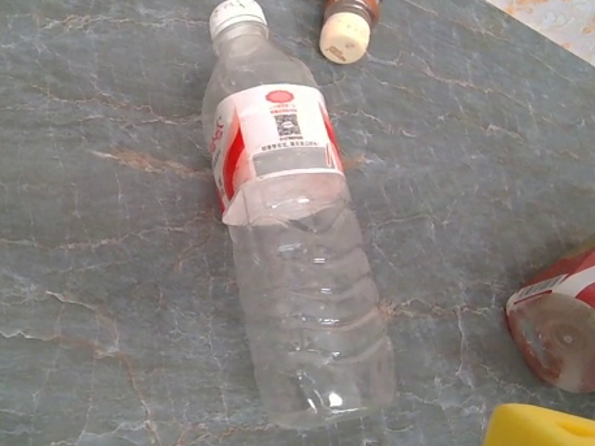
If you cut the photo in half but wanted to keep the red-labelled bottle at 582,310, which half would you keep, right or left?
right

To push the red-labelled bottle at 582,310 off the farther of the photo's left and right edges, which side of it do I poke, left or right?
right

